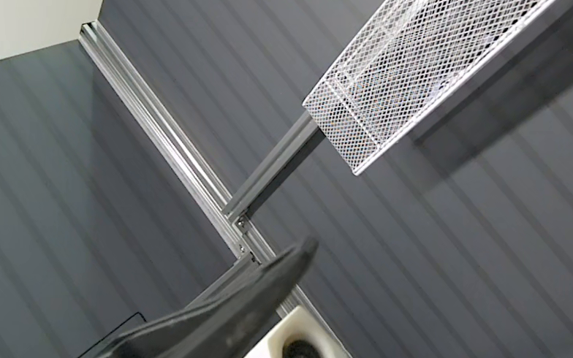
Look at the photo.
Q: I want to know how far pixel (276,245) is from pixel (164,139). Use centimetres. Round it.
A: 30 centimetres
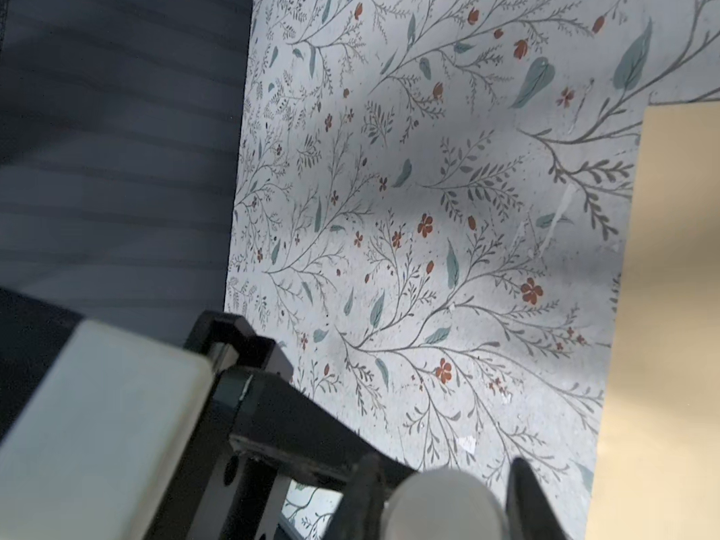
Q: I want to know how far pixel (116,11) is from pixel (545,358). Use centimetres. Round it.
A: 75 centimetres
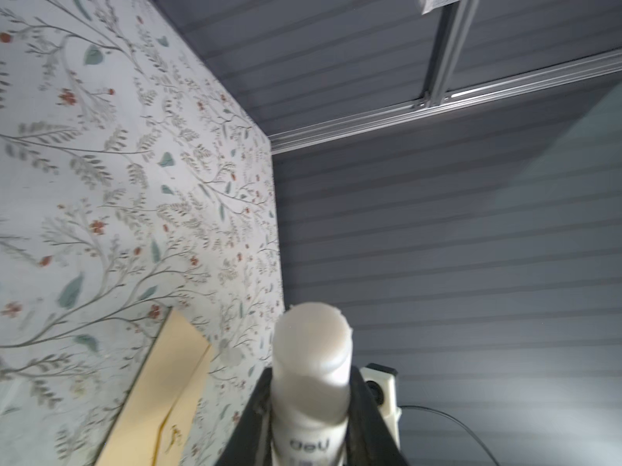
Q: I want to know how far pixel (36,400) is from pixel (23,193). Use centimetres. Round it.
A: 15 centimetres
